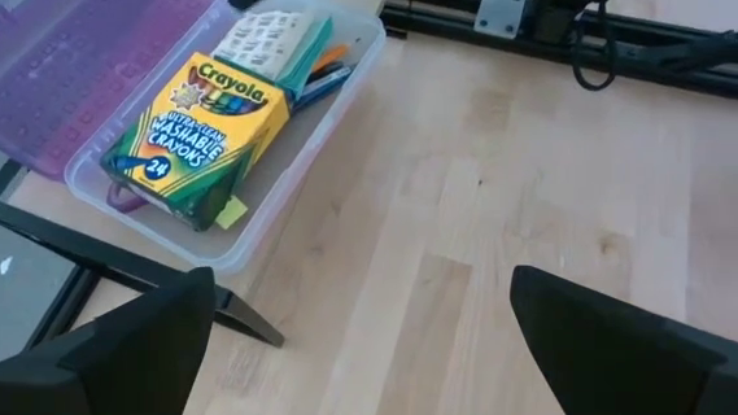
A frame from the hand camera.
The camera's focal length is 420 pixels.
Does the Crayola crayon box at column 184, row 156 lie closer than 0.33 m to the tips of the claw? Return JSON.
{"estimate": true}
